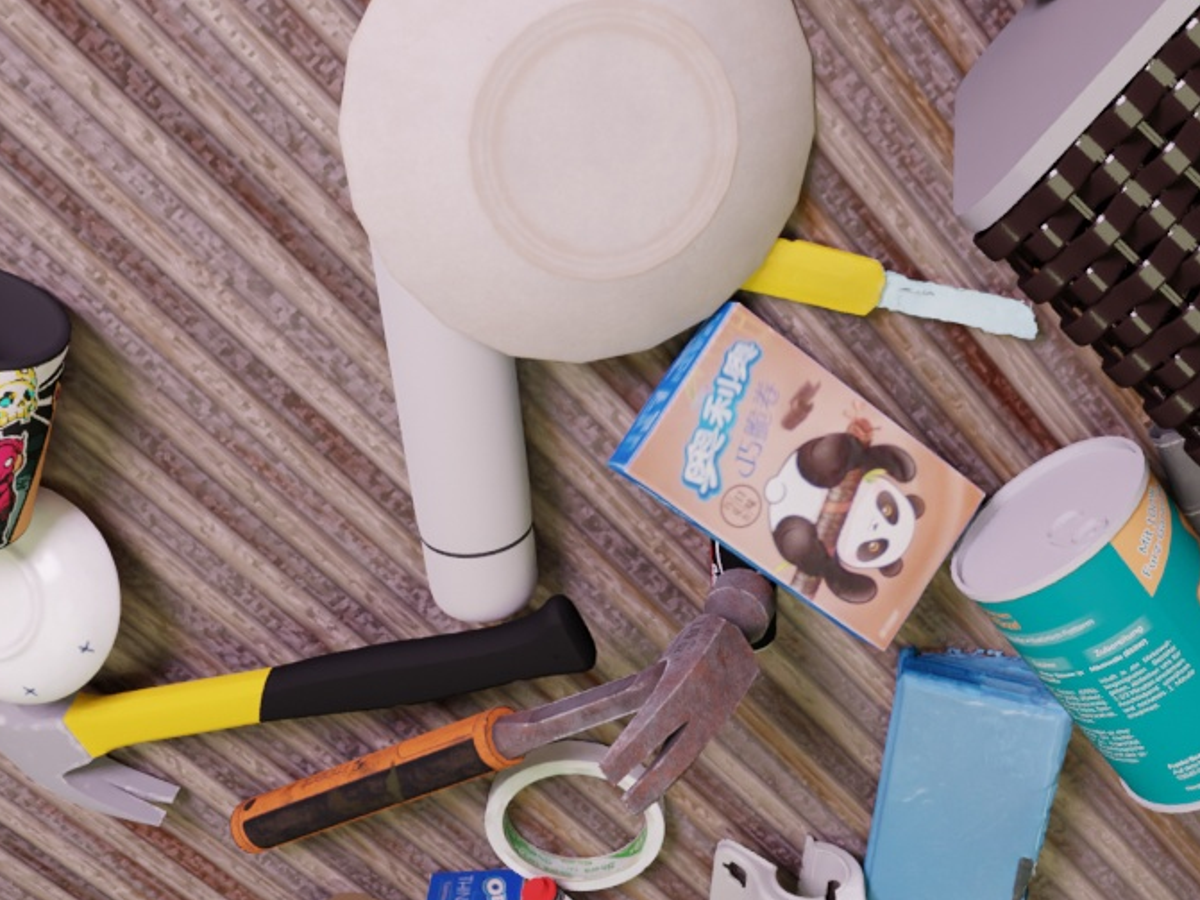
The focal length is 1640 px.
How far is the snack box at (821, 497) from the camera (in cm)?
72.5
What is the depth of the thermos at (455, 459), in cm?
70.6
